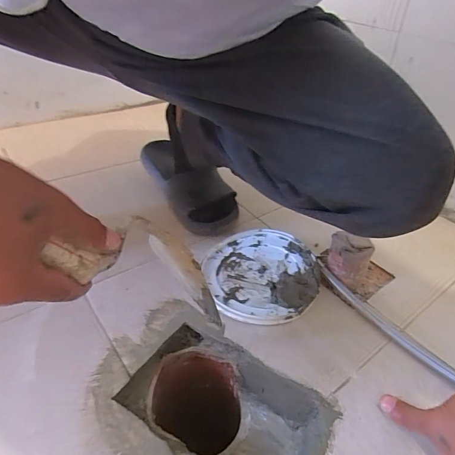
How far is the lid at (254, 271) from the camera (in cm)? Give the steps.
Edge pixels: (203, 273), (321, 273)
Real size ≈ 16.7 cm
Apparent size = 321 − 203 = 118 px
Focal length ≈ 350 px
Distance = focal length × real size ÷ apparent size = 350 × 16.7 ÷ 118 = 49.5 cm
